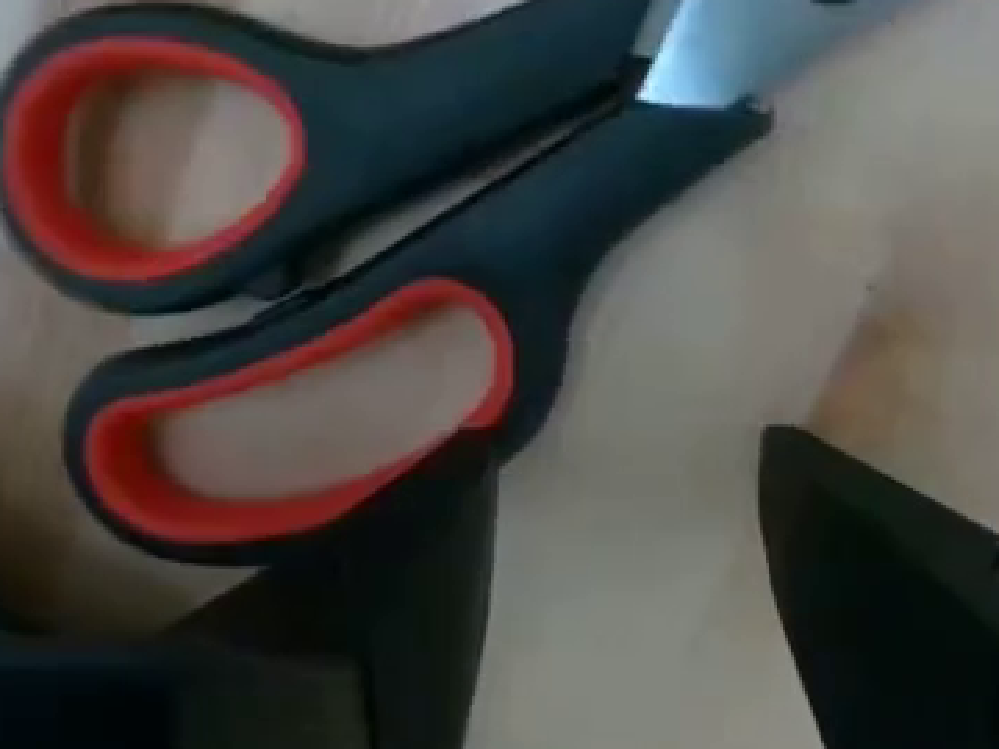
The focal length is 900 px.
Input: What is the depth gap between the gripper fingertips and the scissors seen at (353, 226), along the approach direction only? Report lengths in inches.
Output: 0.5 in
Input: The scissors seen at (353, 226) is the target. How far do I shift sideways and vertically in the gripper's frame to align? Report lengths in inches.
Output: left 1.4 in, then up 1.1 in
